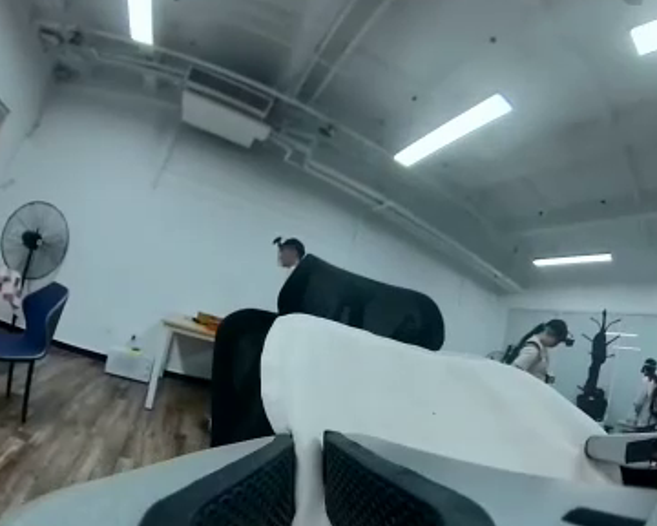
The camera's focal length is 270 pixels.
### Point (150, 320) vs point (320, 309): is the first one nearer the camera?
no

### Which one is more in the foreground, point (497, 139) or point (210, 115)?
The nearer to the camera, of point (497, 139) and point (210, 115), is point (210, 115).

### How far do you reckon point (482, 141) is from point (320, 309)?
distance from point (482, 141) to point (320, 309) is roughly 3.6 meters

